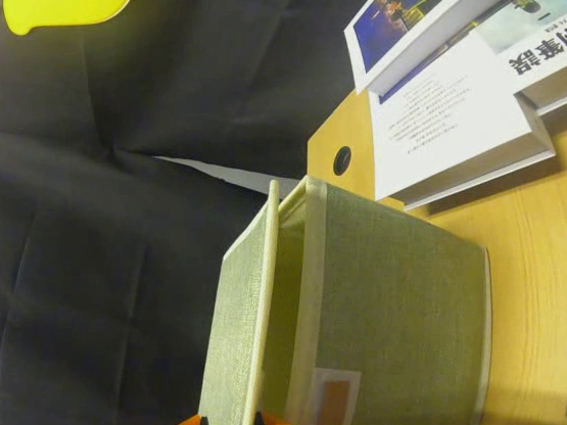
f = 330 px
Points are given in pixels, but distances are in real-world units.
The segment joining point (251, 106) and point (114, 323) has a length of 74.7 centimetres.
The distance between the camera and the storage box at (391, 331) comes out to 17.3 centimetres.
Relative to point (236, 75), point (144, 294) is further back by 18.6 centimetres.
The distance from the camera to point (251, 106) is 75.5 centimetres.
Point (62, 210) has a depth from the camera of 88.9 centimetres.
